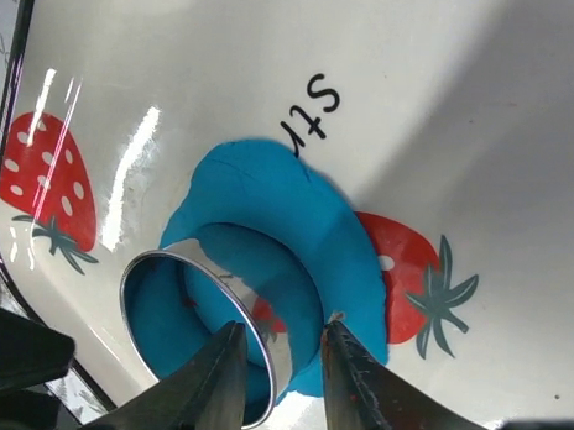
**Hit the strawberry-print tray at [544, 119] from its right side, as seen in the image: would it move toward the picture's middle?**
Yes.

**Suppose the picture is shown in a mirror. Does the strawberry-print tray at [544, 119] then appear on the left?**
Yes.

